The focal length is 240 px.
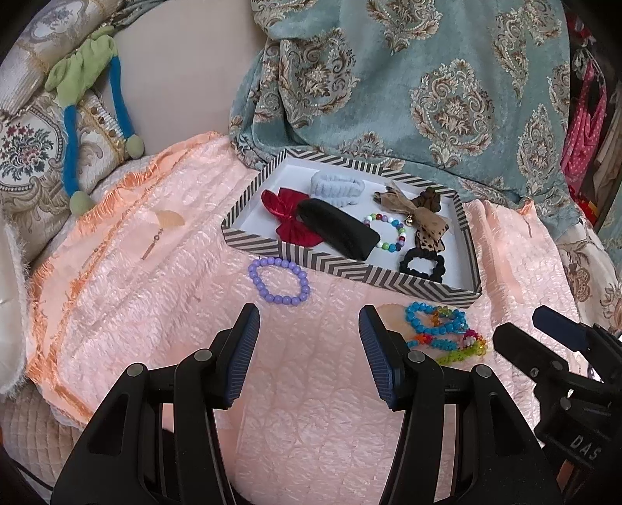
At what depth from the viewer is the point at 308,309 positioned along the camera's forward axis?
9.80 inches

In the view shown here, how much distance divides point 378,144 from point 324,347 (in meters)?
0.39

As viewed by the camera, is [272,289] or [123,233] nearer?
[272,289]

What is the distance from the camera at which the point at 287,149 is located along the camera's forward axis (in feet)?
1.36

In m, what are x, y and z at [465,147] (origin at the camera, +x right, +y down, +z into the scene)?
(0.339, -0.231, 0.398)

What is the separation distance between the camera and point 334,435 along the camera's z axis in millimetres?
162

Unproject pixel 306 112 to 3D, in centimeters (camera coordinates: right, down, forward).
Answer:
(-0.4, -29.0, 42.9)

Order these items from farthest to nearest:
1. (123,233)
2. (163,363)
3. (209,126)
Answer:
(209,126), (123,233), (163,363)

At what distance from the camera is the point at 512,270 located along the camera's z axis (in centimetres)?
29.8

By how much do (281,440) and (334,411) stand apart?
5.3 cm

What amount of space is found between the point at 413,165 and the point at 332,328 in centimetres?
37.3

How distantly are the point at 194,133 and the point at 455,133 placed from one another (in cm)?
64.5

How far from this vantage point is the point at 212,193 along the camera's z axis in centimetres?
38.2

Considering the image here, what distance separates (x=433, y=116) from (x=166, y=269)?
0.54 metres

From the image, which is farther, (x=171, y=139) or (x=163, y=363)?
(x=171, y=139)

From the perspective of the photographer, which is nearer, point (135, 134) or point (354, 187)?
point (354, 187)

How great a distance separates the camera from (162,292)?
0.22 meters

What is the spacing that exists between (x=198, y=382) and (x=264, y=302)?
0.19 meters

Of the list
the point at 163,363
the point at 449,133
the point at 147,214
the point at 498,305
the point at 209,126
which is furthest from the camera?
the point at 209,126

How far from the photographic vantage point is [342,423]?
16.9cm

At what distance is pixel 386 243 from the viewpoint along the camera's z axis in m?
0.31

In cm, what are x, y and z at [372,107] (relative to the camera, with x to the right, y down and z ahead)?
(13.0, -29.9, 40.8)

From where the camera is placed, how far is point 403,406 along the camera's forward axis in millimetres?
63
